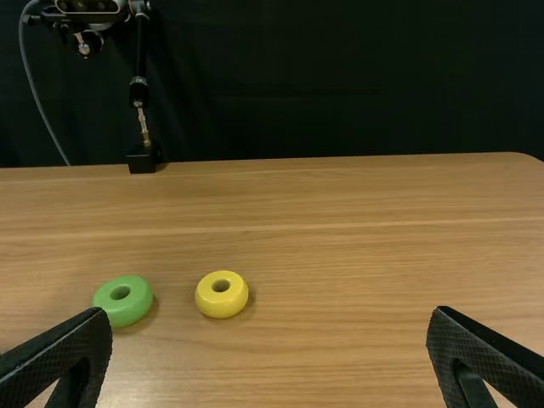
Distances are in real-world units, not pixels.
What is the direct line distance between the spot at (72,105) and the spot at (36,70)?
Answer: about 8.7 cm
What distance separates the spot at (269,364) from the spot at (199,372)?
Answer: about 5.4 cm
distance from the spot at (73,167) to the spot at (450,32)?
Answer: about 75.8 cm
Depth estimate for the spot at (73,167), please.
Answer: about 62.5 cm
